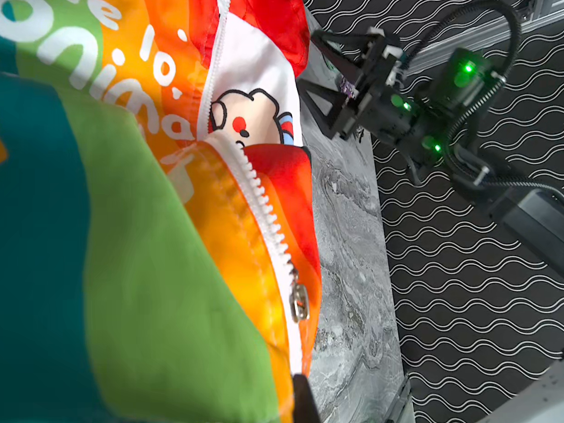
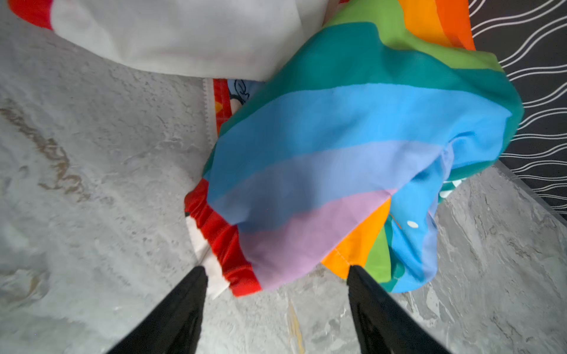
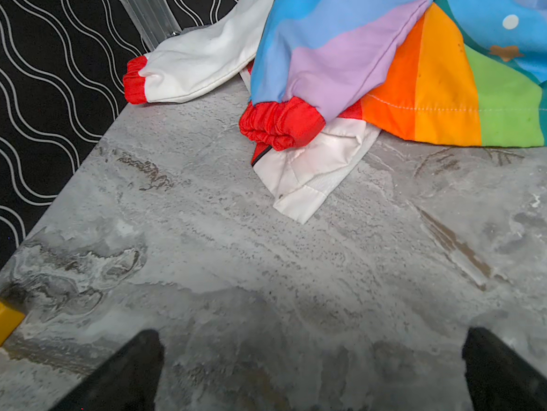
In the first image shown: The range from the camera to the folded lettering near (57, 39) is 15cm.
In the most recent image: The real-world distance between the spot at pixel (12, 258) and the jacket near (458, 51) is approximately 32cm.
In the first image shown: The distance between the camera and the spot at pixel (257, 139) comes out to 26cm.
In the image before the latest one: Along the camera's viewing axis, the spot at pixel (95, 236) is 14cm out.
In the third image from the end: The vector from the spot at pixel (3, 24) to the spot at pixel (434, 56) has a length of 87cm.
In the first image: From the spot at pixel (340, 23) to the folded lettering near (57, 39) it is 63cm.
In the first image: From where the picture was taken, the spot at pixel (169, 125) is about 21cm away.
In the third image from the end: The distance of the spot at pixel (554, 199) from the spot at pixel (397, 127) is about 18cm.
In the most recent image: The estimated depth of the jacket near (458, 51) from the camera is 17cm.
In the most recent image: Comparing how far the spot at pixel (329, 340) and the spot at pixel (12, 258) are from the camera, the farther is the spot at pixel (12, 258).
